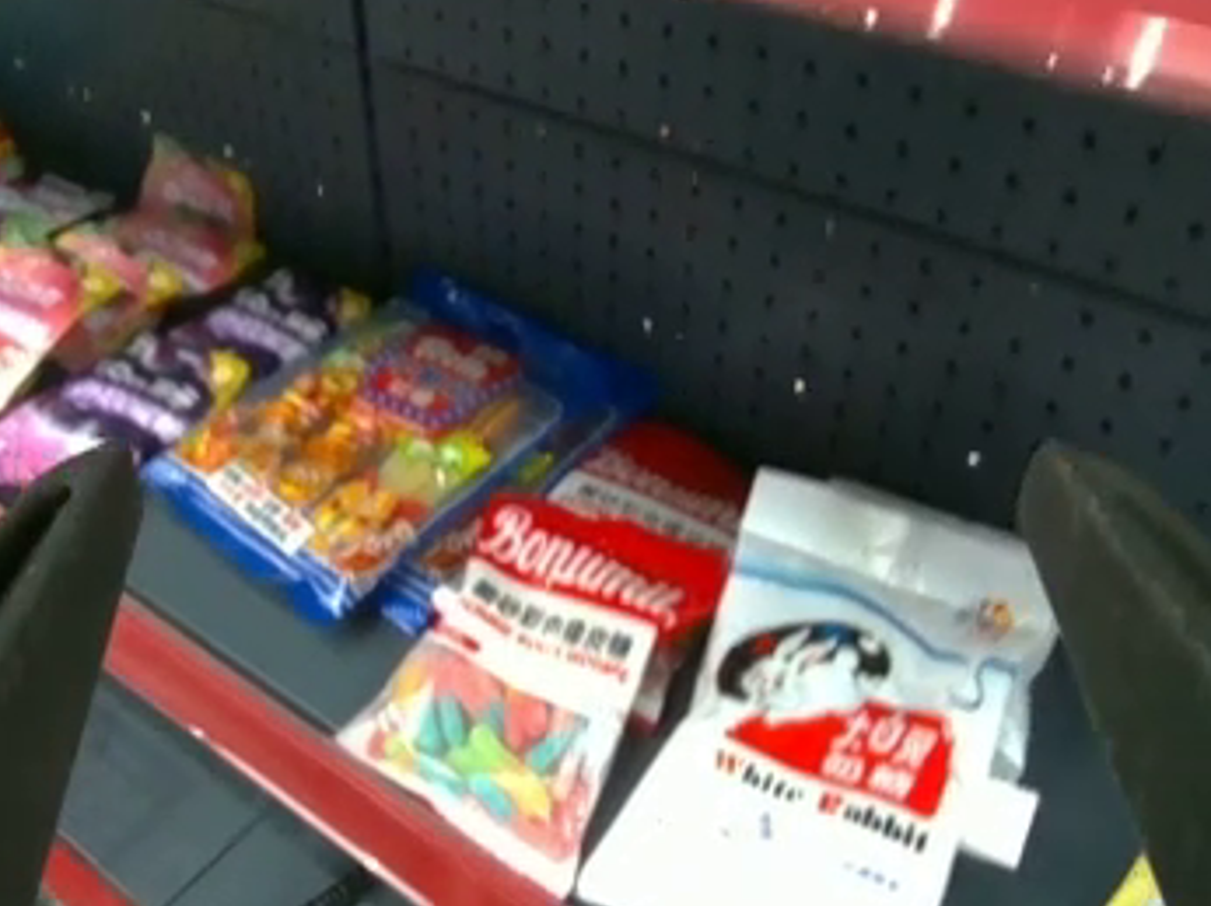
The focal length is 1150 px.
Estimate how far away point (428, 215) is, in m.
0.715
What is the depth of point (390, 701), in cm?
52.7
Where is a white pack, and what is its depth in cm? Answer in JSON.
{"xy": [775, 851], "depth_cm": 45.3}
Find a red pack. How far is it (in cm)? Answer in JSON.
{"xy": [579, 596], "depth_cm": 52.6}
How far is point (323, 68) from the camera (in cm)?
69.7
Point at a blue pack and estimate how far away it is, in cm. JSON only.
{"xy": [323, 480], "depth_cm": 60.6}
